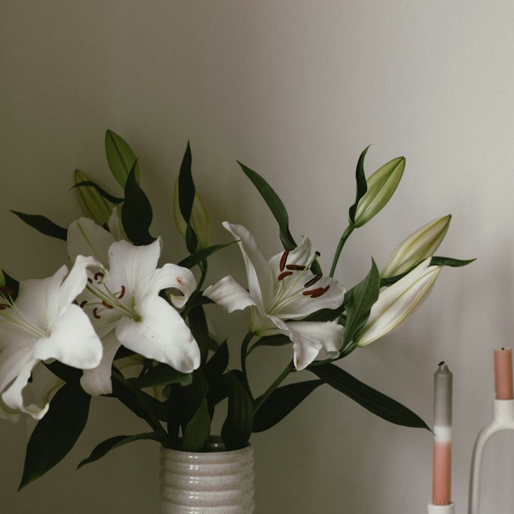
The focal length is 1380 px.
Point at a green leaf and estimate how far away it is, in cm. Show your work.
Pixel: (367, 396)
Opposite edges: (309, 364), (428, 430)
Size in pixels = √((428 - 309)² + (430 - 364)²) = 136 px
Real size ≈ 13.2 cm
Distance = focal length · real size / size in pixels = 1380 · 13.2 / 136 = 133.9 cm
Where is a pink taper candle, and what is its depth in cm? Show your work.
Pixel: (442, 437)
Opposite edges: (440, 504), (442, 361)
Size in pixels = √((442 - 440)² + (504 - 361)²) = 143 px
Real size ≈ 14.1 cm
Distance = focal length · real size / size in pixels = 1380 · 14.1 / 143 = 136.1 cm
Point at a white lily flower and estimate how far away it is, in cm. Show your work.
Pixel: (137, 307)
Opposite edges: (90, 220), (152, 359)
Size in pixels = √((152 - 90)² + (359 - 220)²) = 152 px
Real size ≈ 13.5 cm
Distance = focal length · real size / size in pixels = 1380 · 13.5 / 152 = 122.6 cm
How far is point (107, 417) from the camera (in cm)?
142.7
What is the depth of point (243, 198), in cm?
144.7
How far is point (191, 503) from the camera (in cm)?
127.5
